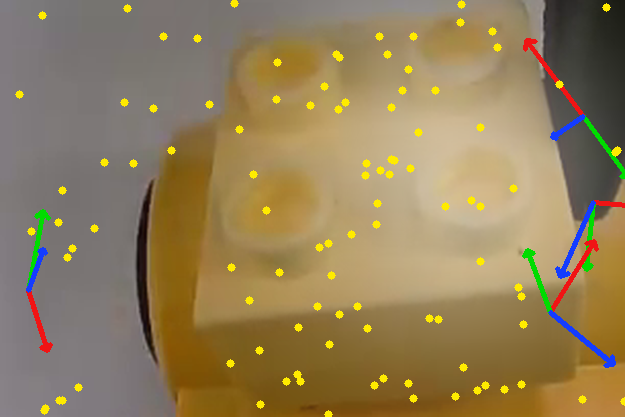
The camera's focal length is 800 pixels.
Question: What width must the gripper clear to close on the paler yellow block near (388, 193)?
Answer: 0.031m

